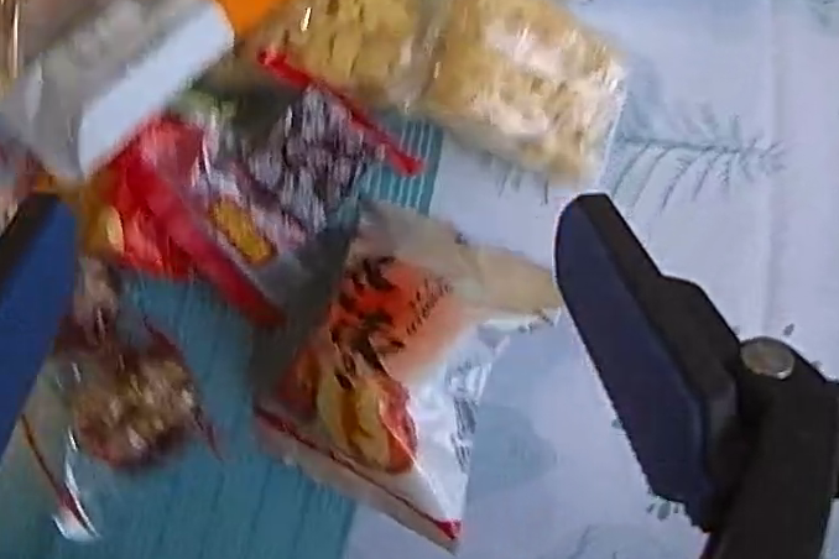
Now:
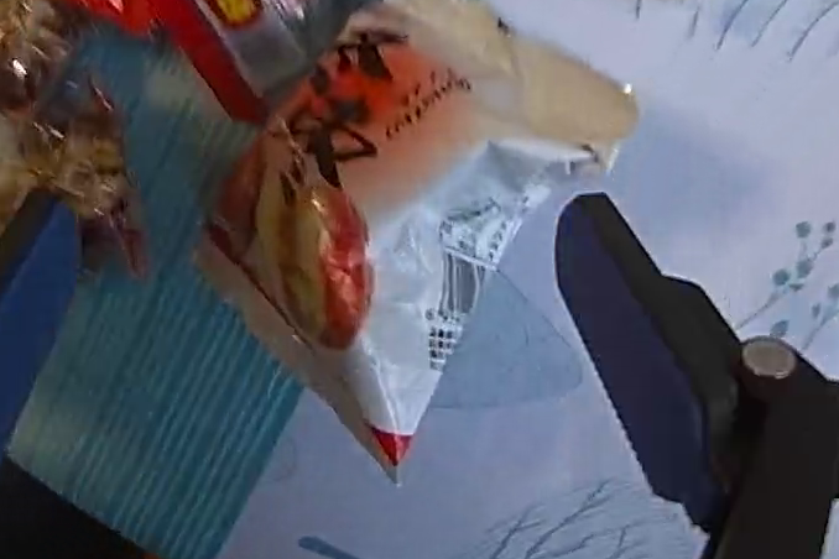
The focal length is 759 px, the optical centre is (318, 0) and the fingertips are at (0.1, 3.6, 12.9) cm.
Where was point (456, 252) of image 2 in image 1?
[456, 394]
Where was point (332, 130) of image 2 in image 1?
[367, 334]
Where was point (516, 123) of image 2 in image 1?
[489, 306]
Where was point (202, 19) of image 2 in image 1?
[232, 263]
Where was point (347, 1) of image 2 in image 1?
[337, 233]
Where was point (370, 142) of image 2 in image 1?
[397, 339]
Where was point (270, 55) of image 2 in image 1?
[284, 280]
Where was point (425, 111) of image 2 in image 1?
[428, 311]
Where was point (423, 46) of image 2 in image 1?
[410, 262]
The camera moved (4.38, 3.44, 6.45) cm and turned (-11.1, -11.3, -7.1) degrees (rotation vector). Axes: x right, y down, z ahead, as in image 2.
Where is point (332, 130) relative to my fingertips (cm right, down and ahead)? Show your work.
Match in image 1: (367, 334)
Lens distortion: significant, but it mostly cancels in the depth
Corrected for the turn = (367, 334) rotated by (11.1, 11.3, 7.1) degrees = (481, 189)
Parallax in x = 481 − 332 = 149 px
Pixels from centre = 481 − 318 = 163 px
Depth = (focal length × move right − pixels from centre × move ahead) / parallax = (759 × 4.38 − 163 × 6.45) / 149 = (3324.42 − 1051.35) / 149 = 2273.07 / 149 = 15.3 cm
Right of the camera = (x − centre x) × depth / focal length = (332 − 318) × 15.3 / 759 = 0.3 cm
Down from the camera = (y − centre y) × depth / focal length = (130 − 0) × 15.3 / 759 = 2.6 cm
From the fingertips = (right, down, depth) − fingertips = (0.3, 2.6, 15.3) − (0.1, 3.6, 12.9) = (0.2, -1.0, 2.4) cm
Is that point where the fingertips would close? no
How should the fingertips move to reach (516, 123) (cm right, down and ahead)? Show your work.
Match in image 1: (489, 306)
Lens distortion: too large to triangulate
Depth by eye ≈ 14.6 cm
Right of the camera = (x − centre x) × depth / focal length = (516 − 318) × 14.6 / 759 = 3.8 cm
Down from the camera = (y − centre y) × depth / focal length = (123 − 0) × 14.6 / 759 = 2.4 cm
From the fingertips = (right, down, depth) − fingertips = (3.8, 2.4, 14.6) − (0.1, 3.6, 12.9) = (3.7, -1.2, 1.7) cm
Is that point where the fingertips would close? no
